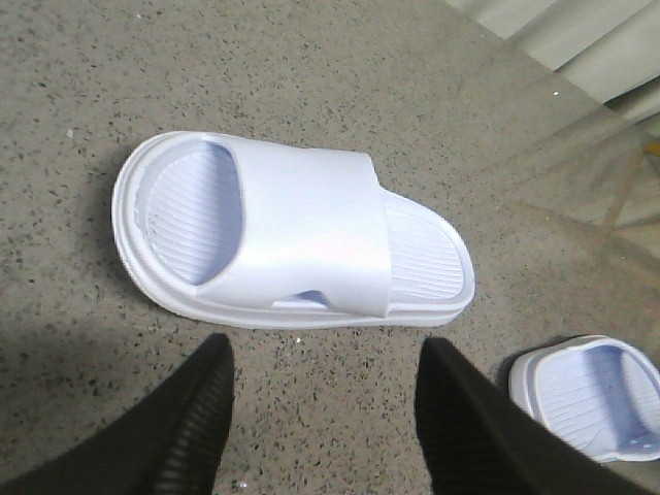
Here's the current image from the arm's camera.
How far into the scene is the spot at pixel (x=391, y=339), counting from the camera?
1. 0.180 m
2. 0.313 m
2
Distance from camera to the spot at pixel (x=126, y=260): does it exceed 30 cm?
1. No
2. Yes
1
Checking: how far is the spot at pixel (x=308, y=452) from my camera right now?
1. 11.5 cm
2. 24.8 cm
2
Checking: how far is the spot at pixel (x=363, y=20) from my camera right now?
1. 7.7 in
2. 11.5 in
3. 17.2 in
3
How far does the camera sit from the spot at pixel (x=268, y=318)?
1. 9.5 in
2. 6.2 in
1
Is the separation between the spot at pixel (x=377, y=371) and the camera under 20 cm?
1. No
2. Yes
1
